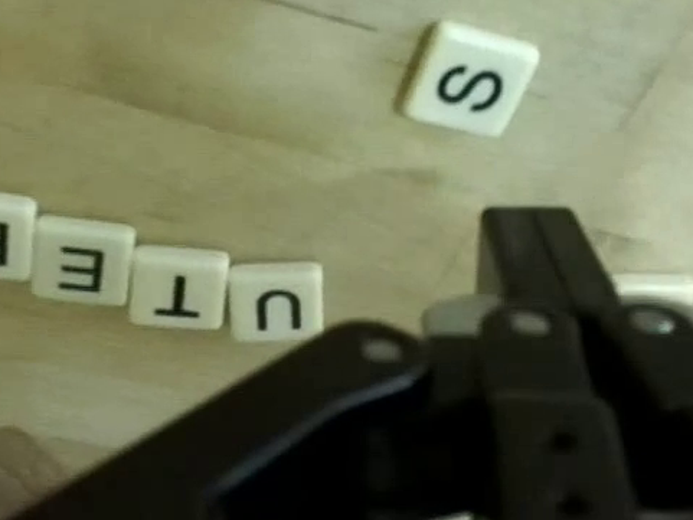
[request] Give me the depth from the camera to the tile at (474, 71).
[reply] 18.7 centimeters
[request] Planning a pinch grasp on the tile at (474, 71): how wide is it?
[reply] 2.0 centimeters
